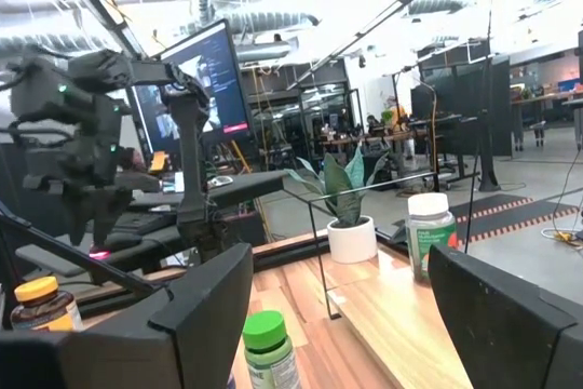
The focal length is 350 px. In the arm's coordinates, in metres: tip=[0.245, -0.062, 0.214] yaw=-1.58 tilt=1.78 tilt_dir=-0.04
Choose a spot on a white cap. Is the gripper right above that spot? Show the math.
White cap: pixel (428, 204)
Going straight down, the gripper lands: below the picture
Gap right in the picture ≈ 0.127 m
Gap up in the picture ≈ 0.336 m
Picture right, in the arm's axes = (cos(yaw), sin(yaw)) = (cos(-1.58), sin(-1.58)) = (-0.009, -1.000)
Picture up, in the arm's axes = (-sin(yaw), cos(yaw)) = (1.000, -0.009)
Move = gap right × picture right + gap up × picture up = 0.127 × (-0.009, -1.000) + 0.336 × (1.000, -0.009) = (0.335, -0.130) m
Goal = tip + move = (0.245, -0.062) + (0.335, -0.130) = (0.580, -0.192) m
Length of the move = √(0.335² + (-0.130)²) = 0.359 m
Lined up (within 0.02 m)? 0.359 ≥ 0.02, so no
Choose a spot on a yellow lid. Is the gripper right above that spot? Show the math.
Yellow lid: pixel (35, 293)
Going straight down, the gripper lands: below the picture
Gap right in the picture ≈ -0.239 m
Gap up in the picture ≈ 0.154 m
Picture right, in the arm's axes = (cos(yaw), sin(yaw)) = (cos(-1.58), sin(-1.58)) = (-0.009, -1.000)
Picture up, in the arm's axes = (-sin(yaw), cos(yaw)) = (1.000, -0.009)
Move = gap right × picture right + gap up × picture up = -0.239 × (-0.009, -1.000) + 0.154 × (1.000, -0.009) = (0.156, 0.238) m
Goal = tip + move = (0.245, -0.062) + (0.156, 0.238) = (0.401, 0.176) m
Length of the move = √(0.156² + 0.238²) = 0.285 m
Lined up (within 0.02 m)? 0.285 ≥ 0.02, so no
